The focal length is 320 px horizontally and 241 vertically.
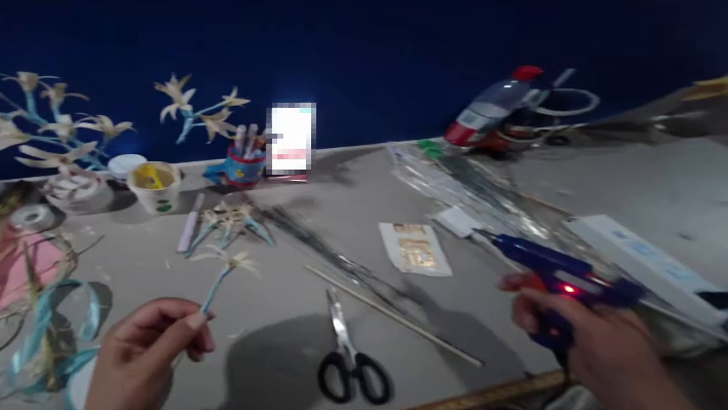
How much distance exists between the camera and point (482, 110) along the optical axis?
68.4 cm

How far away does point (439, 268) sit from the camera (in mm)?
549

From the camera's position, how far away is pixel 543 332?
41.5 centimetres

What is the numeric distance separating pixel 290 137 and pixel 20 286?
479 mm

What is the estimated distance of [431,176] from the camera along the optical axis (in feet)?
2.23

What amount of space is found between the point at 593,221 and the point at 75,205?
80.7cm

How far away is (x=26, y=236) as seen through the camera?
1.047ft

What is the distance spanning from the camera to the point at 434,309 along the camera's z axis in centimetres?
50.1

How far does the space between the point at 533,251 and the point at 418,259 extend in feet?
0.54

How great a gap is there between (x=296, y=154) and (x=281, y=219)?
5.72 inches

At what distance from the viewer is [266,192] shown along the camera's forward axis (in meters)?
0.53

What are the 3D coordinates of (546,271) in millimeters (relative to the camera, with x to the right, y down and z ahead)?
(153, 77, 405)

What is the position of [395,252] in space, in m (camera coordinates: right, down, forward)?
(0.038, 0.088, 0.537)

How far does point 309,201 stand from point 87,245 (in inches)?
13.94

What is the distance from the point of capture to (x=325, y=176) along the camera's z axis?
1.993 feet

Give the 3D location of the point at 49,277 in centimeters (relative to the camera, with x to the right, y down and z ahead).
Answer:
(-37.7, 13.4, 30.8)

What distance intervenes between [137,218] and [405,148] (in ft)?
1.80

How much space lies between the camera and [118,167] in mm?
399
